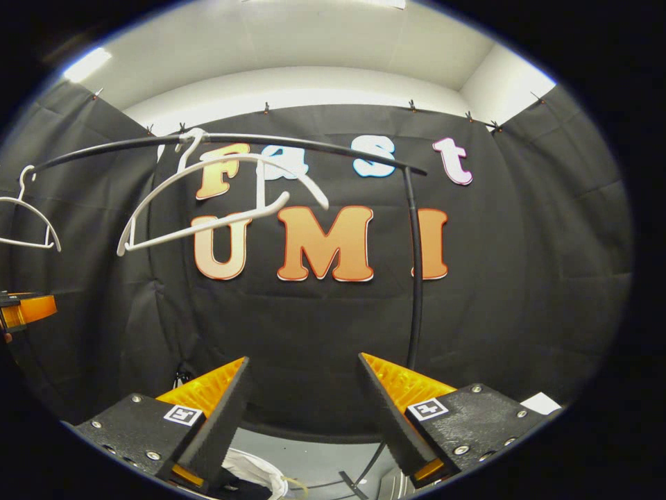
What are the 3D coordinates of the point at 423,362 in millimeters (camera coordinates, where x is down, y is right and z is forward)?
(536, 413, 794)

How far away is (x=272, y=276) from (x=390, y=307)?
0.490 metres

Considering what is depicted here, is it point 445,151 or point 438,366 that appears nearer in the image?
point 438,366

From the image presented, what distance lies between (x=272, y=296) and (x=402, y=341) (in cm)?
58.1

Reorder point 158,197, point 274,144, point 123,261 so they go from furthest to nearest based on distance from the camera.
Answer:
point 158,197 → point 123,261 → point 274,144

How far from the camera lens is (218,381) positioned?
9.7 cm

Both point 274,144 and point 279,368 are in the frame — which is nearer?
point 274,144

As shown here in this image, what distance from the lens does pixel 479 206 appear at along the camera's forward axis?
0.871m

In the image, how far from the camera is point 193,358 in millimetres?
905

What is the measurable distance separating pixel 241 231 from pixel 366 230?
52.5 centimetres

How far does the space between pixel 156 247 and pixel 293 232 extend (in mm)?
813

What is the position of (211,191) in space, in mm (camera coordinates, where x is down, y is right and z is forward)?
(-344, -598, 965)

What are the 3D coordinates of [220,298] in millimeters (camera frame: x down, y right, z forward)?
(249, -503, 888)

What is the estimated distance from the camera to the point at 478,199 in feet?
2.874

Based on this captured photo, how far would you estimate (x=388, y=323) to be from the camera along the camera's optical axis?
82.4cm

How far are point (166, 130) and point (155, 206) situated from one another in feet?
2.589

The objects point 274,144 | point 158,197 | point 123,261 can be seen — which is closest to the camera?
point 274,144

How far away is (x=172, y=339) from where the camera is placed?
2.920ft

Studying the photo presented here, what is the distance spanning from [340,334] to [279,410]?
1.986ft

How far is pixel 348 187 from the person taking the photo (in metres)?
0.891

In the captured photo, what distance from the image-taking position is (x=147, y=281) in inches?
34.29

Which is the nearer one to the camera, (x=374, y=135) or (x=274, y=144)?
(x=274, y=144)

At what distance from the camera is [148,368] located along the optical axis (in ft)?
2.316
